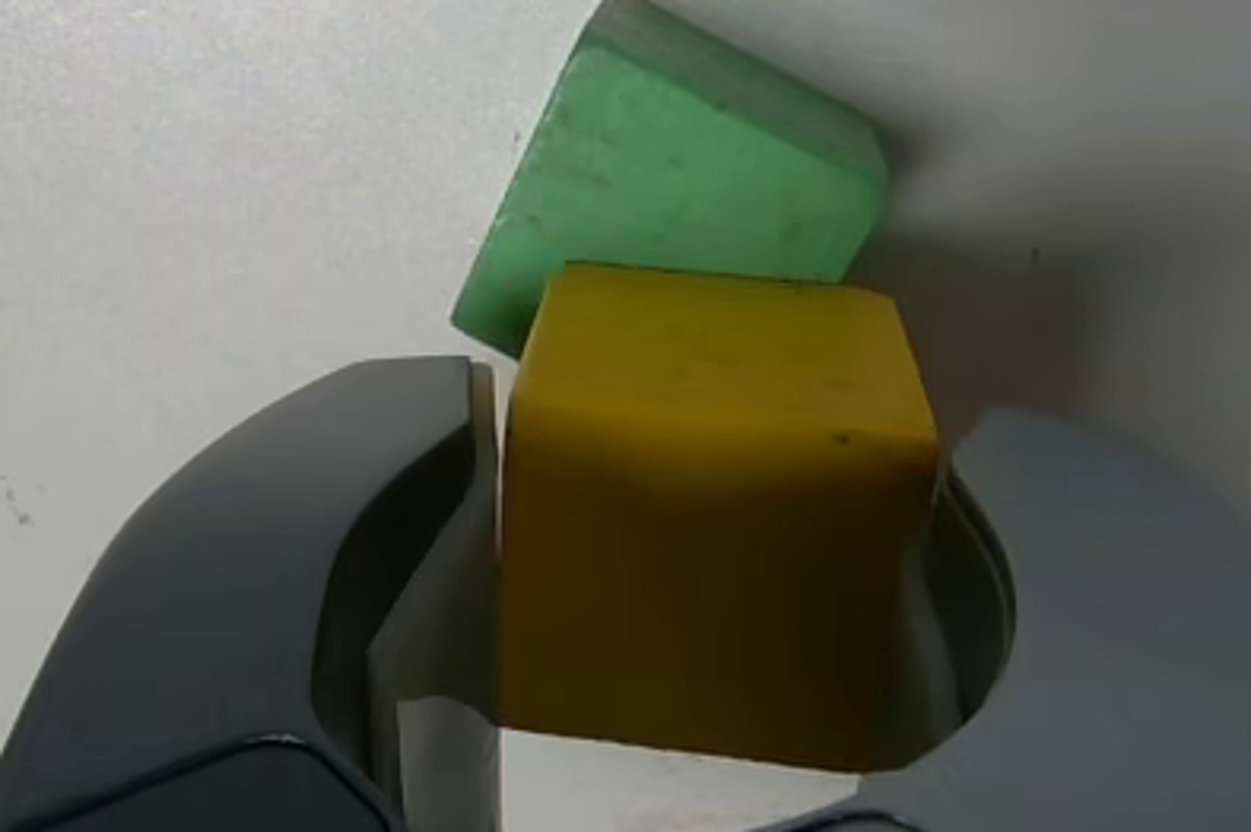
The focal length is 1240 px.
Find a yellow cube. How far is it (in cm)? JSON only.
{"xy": [722, 439], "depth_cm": 11.6}
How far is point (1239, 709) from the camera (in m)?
0.07
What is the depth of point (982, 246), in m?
0.18
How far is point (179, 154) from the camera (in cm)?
19.3
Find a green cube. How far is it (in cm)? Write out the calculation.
Location: (677, 154)
Opposite edges: (529, 153), (782, 279)
Apparent size = √((782 - 529)² + (279 - 153)²) = 283 px
Real size ≈ 3.5 cm
Distance = focal length × real size / apparent size = 1240 × 3.5 / 283 = 15.3 cm
